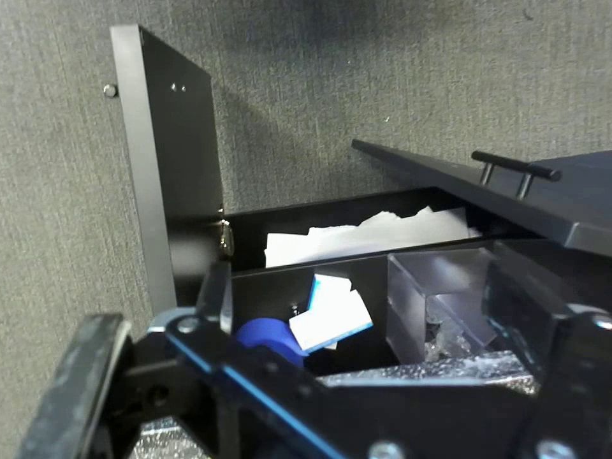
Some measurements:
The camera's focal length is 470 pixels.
What's the distance from my viewpoint to the point at [157, 387]? (in m) Just the number.
Answer: 0.111
What's the distance from my viewpoint to the point at [121, 345]? (in m) Just the number.
Answer: 0.105
What's the distance from my viewpoint to the point at [484, 415]? (in m) Just the number.
Answer: 0.091
What's the distance from my viewpoint to the point at [477, 399]? (in m) Just the number.
Answer: 0.097
What's the distance from my viewpoint to the point at [434, 407]? (in m) Just the number.
Answer: 0.093
What's the distance from my viewpoint to the point at [515, 419]? (in m) Just the number.
Answer: 0.091
Tell me the distance from the camera to the point at [190, 419]. (in m) Just the number.
Answer: 0.112
